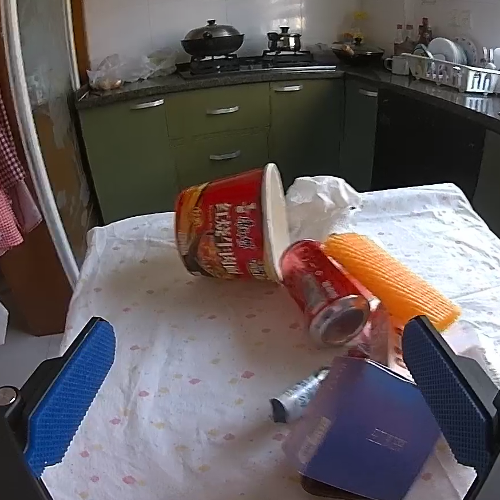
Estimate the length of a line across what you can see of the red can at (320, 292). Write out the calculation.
True size ≈ 5.3 cm
Endpoints: (303, 310), (343, 270)
Size in pixels = √((343 - 303)² + (310 - 270)²) = 57 px
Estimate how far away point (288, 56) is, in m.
1.700
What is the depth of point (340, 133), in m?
1.709
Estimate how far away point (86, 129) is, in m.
1.373
